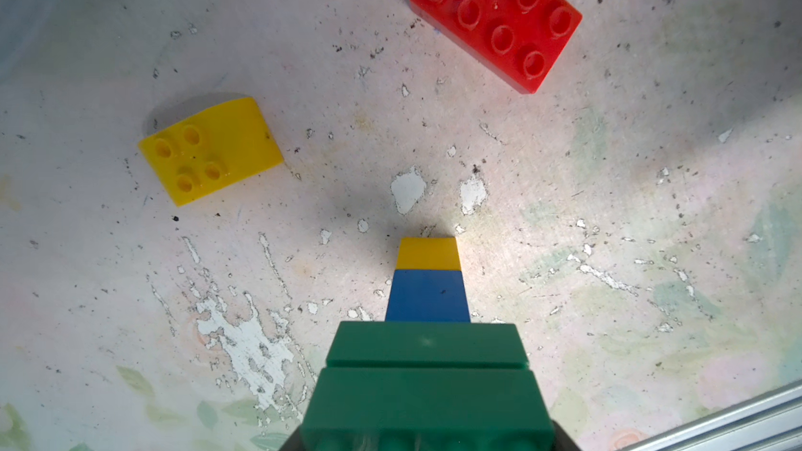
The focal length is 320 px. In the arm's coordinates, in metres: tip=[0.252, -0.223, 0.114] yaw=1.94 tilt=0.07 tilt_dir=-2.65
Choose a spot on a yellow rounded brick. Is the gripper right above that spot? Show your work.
Yellow rounded brick: at (211, 151)
Where the gripper would land: (428, 260)
Error right in the picture ~ -0.101 m
Error up in the picture ~ 0.063 m
Picture right, in the arm's axes = (cos(yaw), sin(yaw)) = (cos(1.94), sin(1.94)) = (-0.361, 0.933)
Picture up, in the arm's axes = (-sin(yaw), cos(yaw)) = (-0.933, -0.361)
Move = error right * picture right + error up * picture up = -0.101 * (-0.361, 0.933) + 0.063 * (-0.933, -0.361) = (-0.022, -0.117) m
Goal = tip + move = (0.252, -0.223) + (-0.022, -0.117) = (0.230, -0.340) m
Length of the move = sqrt((-0.022)**2 + (-0.117)**2) = 0.119 m
Lined up (within 0.02 m)? 0.119 >= 0.02, so no
